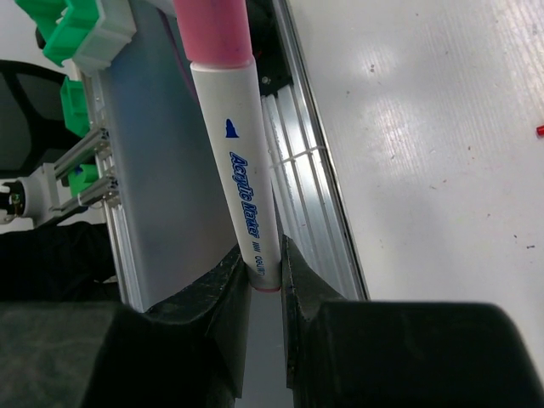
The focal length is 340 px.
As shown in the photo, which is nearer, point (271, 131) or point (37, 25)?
point (271, 131)

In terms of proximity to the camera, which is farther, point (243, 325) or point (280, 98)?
point (280, 98)

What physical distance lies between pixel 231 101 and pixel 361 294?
409mm

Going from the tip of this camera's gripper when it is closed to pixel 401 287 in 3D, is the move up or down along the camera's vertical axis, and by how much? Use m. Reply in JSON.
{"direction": "down", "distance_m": 0.085}

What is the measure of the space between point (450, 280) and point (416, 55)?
0.852 ft

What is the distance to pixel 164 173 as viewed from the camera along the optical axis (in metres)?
0.664

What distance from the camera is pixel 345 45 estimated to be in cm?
43.5

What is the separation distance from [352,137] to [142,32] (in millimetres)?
530

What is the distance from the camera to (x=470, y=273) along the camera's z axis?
36.0 centimetres

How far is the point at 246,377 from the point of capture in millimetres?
560

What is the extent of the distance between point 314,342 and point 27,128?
1.503m

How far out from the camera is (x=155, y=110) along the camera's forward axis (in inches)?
26.51

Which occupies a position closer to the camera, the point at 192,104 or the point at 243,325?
the point at 243,325

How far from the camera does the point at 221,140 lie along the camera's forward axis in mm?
75

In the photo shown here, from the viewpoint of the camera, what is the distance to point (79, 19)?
61.8cm

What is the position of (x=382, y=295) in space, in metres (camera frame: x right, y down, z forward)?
(0.130, 0.117, 0.419)

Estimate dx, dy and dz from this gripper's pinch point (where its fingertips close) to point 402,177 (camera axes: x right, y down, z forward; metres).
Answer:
(0.154, -0.048, 0.250)

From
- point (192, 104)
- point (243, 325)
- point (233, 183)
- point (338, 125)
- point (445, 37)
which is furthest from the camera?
point (192, 104)

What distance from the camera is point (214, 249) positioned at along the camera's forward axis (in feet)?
1.930

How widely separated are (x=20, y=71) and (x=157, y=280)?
3.404ft

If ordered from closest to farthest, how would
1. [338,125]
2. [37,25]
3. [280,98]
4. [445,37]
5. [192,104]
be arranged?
[445,37] < [338,125] < [280,98] < [192,104] < [37,25]

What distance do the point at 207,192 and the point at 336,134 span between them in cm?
26.0

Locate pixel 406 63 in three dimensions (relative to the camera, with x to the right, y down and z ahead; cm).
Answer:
(15.1, -16.4, 39.1)

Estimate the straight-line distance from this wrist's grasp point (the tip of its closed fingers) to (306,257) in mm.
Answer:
339

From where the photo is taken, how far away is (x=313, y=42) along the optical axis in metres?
0.464

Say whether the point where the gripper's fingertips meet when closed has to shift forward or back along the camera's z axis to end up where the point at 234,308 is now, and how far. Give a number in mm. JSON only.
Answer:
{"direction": "back", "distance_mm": 62}

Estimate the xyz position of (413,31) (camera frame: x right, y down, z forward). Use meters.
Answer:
(0.157, -0.198, 0.385)
